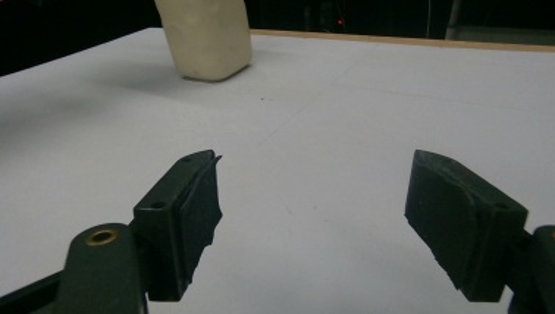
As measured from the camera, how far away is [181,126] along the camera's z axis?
0.991ft

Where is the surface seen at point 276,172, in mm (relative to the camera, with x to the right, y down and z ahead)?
(0, 11, 228)

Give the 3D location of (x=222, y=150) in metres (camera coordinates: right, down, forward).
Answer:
(-0.044, -0.005, 0.260)

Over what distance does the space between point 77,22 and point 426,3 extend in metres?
1.346

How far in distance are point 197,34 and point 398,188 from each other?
10.50 inches

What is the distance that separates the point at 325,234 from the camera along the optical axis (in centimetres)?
17.8

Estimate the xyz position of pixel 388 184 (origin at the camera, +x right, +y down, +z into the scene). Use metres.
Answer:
(0.072, 0.018, 0.204)

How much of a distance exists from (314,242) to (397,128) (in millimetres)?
132

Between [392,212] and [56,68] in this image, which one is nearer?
[392,212]

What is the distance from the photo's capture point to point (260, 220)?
19.2 centimetres

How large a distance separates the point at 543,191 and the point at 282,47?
1.216 feet

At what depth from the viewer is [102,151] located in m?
0.283

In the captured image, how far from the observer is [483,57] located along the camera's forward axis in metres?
0.348

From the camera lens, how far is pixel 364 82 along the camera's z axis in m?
0.332

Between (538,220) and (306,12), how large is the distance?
1.698 metres

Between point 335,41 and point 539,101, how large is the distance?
0.270 meters

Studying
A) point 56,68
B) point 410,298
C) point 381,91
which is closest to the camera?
point 410,298

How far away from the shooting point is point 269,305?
0.147 m

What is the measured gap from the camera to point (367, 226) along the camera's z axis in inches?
6.99

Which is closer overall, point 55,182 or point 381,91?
point 55,182

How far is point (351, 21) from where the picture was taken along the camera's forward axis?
67.42 inches

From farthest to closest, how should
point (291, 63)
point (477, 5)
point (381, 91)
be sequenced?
point (477, 5)
point (291, 63)
point (381, 91)
